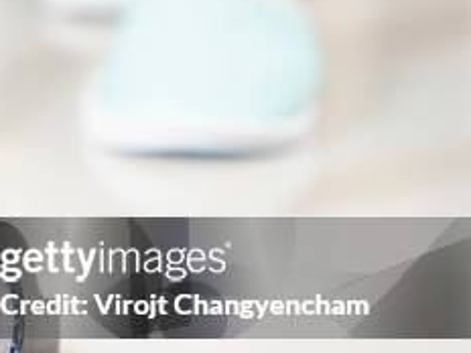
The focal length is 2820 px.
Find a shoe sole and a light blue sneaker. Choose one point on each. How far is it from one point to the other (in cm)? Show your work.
Shoe sole: pixel (191, 134), depth: about 117.3 cm
Light blue sneaker: pixel (208, 63), depth: about 118.3 cm
Offset in the image plane: about 3.1 cm
Depth offset = 118.3 - 117.3 = 1.0 cm
Straight-line distance = sqrt(offset in the image plane^2 + depth offset^2) = sqrt(3.1^2 + 1.0^2) = 3.3 cm
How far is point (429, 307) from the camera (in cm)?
99.7
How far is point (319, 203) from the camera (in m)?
1.135
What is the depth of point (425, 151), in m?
1.193
